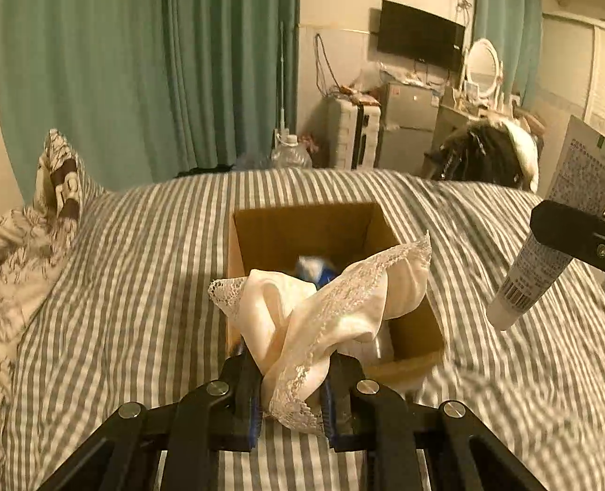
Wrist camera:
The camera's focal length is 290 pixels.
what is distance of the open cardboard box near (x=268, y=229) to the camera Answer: About 36.9 centimeters
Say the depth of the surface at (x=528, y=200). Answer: About 63.1 centimeters
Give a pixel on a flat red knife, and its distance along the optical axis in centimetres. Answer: Not in view
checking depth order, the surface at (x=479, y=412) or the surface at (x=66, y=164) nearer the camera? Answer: The surface at (x=479, y=412)
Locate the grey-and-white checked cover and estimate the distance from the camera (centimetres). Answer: (x=136, y=276), 38.2 centimeters
